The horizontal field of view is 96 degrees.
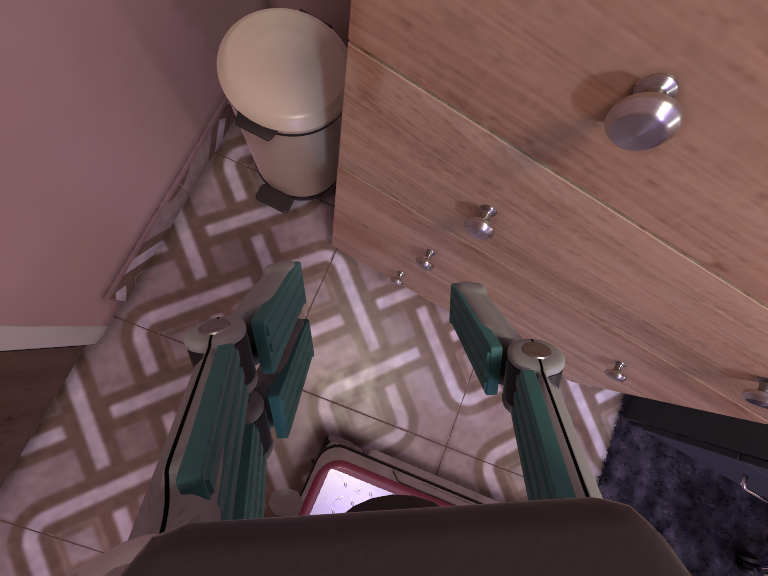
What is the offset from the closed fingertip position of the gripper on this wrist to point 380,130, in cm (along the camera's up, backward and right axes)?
(17.2, -21.6, -0.2)

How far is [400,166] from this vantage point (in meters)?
0.39

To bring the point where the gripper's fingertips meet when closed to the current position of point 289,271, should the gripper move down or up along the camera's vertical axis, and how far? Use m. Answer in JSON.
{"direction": "up", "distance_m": 0.021}

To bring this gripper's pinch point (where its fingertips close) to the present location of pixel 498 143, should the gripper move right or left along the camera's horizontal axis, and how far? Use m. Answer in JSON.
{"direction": "right", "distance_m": 0.095}

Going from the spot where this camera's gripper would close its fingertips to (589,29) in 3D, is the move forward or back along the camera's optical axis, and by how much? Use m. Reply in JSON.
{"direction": "forward", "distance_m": 0.047}

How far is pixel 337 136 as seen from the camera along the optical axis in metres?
0.75

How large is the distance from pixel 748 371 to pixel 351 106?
1.827 feet

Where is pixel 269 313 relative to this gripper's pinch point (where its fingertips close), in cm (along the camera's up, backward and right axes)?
(0.7, 3.3, -3.1)

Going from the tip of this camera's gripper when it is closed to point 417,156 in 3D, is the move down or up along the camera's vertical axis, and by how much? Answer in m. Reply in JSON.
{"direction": "up", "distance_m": 0.150}

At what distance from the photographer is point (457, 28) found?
21.3 cm

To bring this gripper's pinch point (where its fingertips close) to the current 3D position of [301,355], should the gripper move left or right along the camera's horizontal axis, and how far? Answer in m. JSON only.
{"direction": "left", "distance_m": 0.030}

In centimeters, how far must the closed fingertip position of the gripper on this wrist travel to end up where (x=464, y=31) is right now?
19.7

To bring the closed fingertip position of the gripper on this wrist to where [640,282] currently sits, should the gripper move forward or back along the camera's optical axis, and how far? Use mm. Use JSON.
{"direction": "forward", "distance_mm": 233}

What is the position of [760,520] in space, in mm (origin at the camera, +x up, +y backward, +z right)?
(-744, -1112, 1205)

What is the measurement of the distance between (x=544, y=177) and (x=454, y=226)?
0.17 meters

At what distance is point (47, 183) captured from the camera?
1.799ft

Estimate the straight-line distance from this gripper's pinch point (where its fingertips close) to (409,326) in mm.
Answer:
875

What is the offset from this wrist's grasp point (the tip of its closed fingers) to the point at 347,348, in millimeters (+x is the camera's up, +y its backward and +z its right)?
(-153, -831, -100)

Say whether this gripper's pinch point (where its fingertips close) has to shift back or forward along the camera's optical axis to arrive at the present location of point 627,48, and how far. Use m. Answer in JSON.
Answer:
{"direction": "forward", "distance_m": 0.047}
